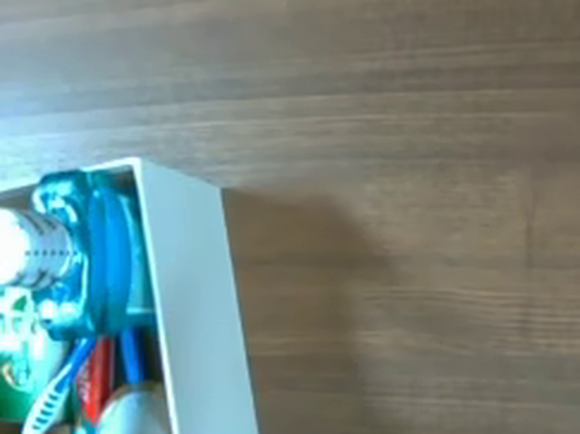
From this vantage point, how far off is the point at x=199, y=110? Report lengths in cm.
48.3
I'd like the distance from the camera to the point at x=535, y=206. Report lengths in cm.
41.6
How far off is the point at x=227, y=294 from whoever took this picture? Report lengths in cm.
44.8
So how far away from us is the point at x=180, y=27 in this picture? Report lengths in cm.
49.4
